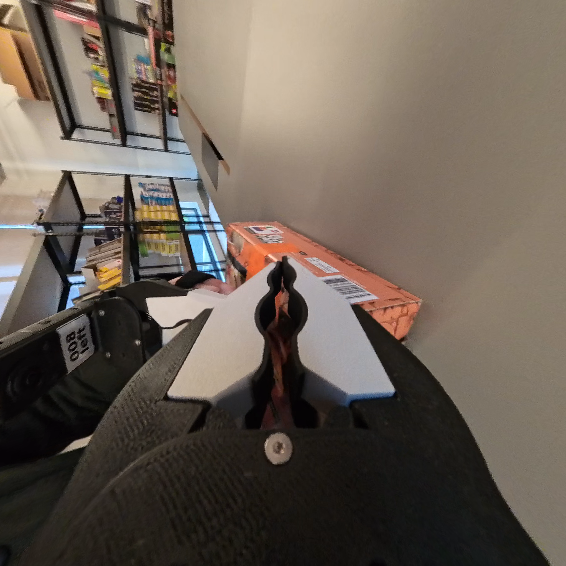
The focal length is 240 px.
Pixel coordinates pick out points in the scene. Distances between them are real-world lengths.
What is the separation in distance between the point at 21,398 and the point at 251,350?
0.176 meters

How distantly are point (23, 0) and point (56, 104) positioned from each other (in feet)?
2.692

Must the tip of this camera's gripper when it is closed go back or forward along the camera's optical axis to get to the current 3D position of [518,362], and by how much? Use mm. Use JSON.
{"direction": "back", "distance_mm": 50}

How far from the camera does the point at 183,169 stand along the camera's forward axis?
4271mm

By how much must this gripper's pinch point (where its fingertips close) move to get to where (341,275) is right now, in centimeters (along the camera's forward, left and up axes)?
(0.2, -4.0, -0.8)

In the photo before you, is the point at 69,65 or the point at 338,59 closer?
the point at 338,59

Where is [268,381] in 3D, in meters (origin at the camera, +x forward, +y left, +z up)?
(0.079, 0.005, -0.033)

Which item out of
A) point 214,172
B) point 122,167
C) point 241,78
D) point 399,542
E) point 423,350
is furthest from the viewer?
point 122,167

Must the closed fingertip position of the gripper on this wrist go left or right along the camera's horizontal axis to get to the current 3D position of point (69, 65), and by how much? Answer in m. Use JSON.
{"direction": "left", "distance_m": 2.640}

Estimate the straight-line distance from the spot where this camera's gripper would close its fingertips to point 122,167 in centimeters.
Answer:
494.5

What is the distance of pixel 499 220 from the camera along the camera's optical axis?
104 millimetres

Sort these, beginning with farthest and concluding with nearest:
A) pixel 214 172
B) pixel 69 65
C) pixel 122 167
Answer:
pixel 122 167
pixel 69 65
pixel 214 172

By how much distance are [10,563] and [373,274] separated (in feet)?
1.373

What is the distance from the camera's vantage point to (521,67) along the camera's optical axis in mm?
92

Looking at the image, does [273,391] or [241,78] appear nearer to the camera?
[273,391]

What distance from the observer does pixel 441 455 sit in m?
0.052

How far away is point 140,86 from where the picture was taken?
9.733ft

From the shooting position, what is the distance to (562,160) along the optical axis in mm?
86

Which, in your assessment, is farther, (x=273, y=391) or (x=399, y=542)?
(x=273, y=391)

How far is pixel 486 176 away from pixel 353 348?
0.100m

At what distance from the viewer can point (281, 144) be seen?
0.262 m

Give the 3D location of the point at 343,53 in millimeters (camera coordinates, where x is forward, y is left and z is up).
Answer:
(169, -43, 164)

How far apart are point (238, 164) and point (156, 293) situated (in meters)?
0.294

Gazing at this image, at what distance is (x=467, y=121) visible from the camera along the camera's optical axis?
0.110 m

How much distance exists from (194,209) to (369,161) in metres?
4.430

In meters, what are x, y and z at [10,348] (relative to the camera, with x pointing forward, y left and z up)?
(0.144, 0.165, -0.039)

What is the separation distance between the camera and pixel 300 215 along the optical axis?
24.4 cm
